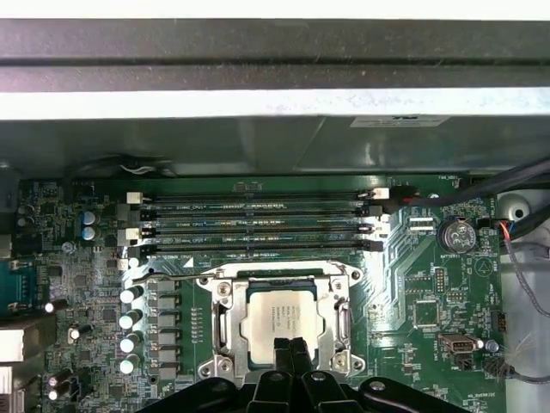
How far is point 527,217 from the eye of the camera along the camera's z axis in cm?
23.3

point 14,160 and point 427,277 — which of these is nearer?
point 14,160

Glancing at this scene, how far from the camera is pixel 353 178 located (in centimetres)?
21.2

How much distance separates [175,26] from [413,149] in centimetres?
12.0

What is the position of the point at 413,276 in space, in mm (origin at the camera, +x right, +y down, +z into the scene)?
(88, 42, 215)

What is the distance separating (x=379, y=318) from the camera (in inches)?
8.37

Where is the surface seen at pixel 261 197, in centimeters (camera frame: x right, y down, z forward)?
(-0.8, -0.8, 21.1)

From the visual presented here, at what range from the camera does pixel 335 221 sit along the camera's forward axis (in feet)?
0.691

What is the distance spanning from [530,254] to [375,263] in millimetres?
118

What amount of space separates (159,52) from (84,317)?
193 millimetres

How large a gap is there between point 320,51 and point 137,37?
1.37 inches

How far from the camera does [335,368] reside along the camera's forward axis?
0.205m

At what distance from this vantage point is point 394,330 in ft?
0.698

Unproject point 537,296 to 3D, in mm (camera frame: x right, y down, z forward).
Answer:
(182, 59, 233)

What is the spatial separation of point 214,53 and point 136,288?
176 mm

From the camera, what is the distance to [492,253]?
8.59 inches

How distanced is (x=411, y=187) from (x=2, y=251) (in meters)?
0.230

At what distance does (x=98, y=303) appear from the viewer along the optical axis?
20.5 centimetres

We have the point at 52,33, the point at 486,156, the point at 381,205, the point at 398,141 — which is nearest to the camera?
the point at 52,33

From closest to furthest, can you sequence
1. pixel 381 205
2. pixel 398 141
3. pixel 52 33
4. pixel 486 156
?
pixel 52 33
pixel 398 141
pixel 486 156
pixel 381 205

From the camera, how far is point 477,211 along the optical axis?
219 millimetres

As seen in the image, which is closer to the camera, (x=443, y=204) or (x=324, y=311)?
(x=443, y=204)
